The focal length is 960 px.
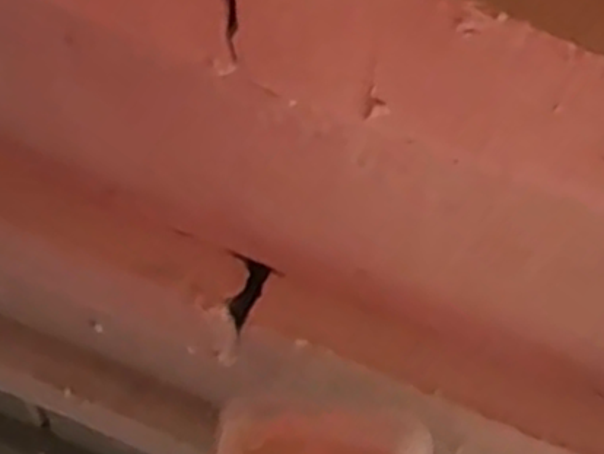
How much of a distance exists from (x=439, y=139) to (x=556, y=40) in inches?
2.82

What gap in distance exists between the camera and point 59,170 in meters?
0.62

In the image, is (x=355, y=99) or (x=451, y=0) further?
(x=355, y=99)

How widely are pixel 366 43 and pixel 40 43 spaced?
22.4 centimetres

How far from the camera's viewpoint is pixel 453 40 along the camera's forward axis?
342 millimetres

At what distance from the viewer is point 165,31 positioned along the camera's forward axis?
0.45 meters

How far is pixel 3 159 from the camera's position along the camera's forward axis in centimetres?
63.4

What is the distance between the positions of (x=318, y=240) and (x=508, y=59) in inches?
9.00

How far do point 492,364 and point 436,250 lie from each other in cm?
7.9

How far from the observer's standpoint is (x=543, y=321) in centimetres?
50.4

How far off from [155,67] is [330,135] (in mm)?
92

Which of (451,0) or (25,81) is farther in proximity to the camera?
(25,81)

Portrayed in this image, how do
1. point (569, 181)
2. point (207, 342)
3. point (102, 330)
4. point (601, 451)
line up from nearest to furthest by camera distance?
point (569, 181), point (601, 451), point (207, 342), point (102, 330)

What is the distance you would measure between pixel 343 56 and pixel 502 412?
0.863ft

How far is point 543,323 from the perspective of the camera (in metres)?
0.51

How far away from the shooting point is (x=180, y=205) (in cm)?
59.7

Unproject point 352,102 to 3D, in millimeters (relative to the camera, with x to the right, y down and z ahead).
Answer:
(20, -49, 392)

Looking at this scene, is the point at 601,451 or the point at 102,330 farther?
the point at 102,330

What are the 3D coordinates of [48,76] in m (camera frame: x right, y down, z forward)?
(-0.140, -0.082, 0.548)

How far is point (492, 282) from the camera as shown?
0.50 m

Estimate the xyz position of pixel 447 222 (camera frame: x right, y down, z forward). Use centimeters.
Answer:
(7.4, -0.2, 49.0)

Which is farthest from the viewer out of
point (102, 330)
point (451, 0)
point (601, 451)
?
point (102, 330)

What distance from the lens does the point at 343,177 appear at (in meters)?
0.50
